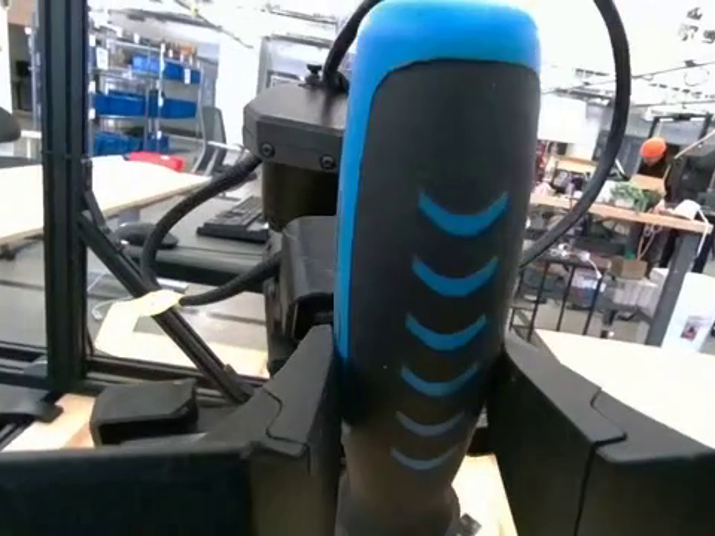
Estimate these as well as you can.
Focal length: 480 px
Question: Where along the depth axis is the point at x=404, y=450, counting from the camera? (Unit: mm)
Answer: About 93 millimetres.

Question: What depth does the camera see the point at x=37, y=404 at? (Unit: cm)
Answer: About 58.8 centimetres.

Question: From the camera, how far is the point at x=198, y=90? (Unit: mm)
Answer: About 4484 millimetres.

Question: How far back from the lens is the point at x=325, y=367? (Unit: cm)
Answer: About 8.4 centimetres.

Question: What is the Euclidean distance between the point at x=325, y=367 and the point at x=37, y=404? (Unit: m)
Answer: About 0.648 metres.

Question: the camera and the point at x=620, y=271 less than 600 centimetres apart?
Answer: Yes.

